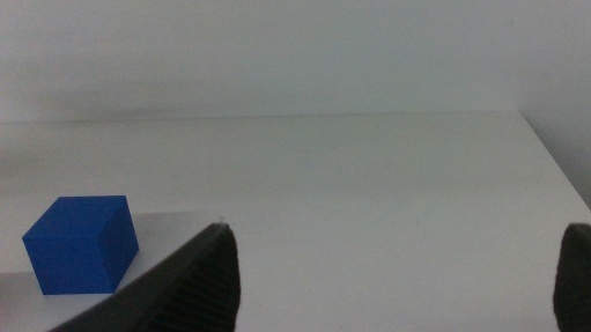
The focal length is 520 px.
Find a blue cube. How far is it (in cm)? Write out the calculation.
Position in the image: (80, 245)
Endpoints: (78, 197), (82, 293)
Size in the image = √((82 − 78)² + (293 − 197)²) = 96 px
Real size ≈ 6.9 cm
Depth = focal length × real size ÷ size in the image = 520 × 6.9 ÷ 96 = 37.4 cm
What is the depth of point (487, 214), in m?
0.462
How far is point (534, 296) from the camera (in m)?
0.370
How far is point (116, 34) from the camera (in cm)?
61.4
